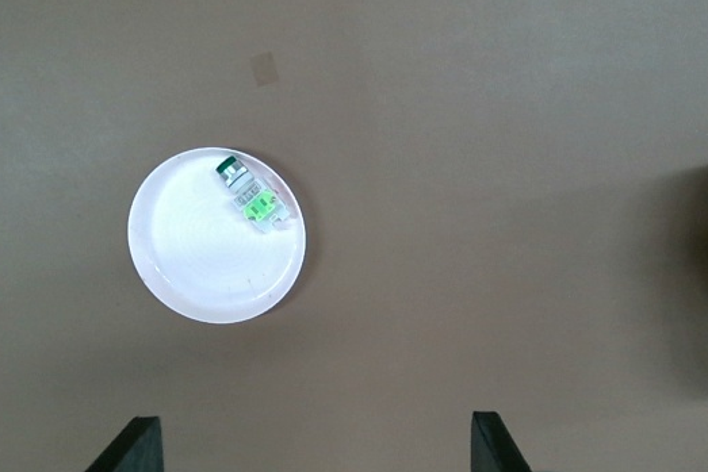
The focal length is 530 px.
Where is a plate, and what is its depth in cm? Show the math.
Pixel: (209, 265)
Endpoints: (127, 235), (305, 235)
Size in the image = 305 - 127 = 178 px
Actual size ≈ 18.5 cm
Distance = focal length * actual size / size in the image = 530 * 18.5 / 178 = 55.1 cm
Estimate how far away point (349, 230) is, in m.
0.550
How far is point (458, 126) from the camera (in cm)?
52.8
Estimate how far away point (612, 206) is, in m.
0.536
